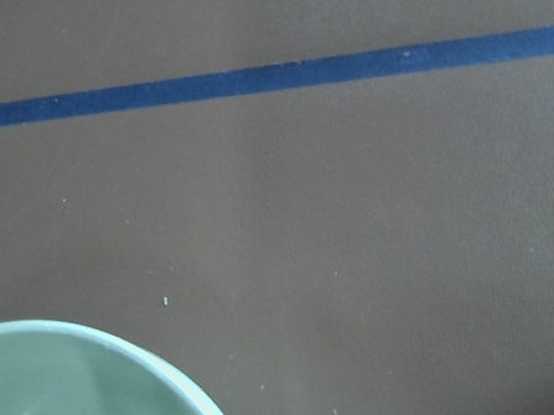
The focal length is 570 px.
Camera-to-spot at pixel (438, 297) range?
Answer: 0.189 m
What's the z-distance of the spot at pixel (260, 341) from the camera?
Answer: 0.197 m
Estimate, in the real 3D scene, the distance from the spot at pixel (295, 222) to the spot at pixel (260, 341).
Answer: 0.043 m
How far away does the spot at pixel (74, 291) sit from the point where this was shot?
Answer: 0.213 m
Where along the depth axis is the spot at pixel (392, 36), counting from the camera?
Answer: 0.208 m
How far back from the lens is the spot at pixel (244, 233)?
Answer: 0.205 m
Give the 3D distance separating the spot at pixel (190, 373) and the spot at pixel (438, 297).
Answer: 0.089 m
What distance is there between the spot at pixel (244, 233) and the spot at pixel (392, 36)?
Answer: 0.087 m
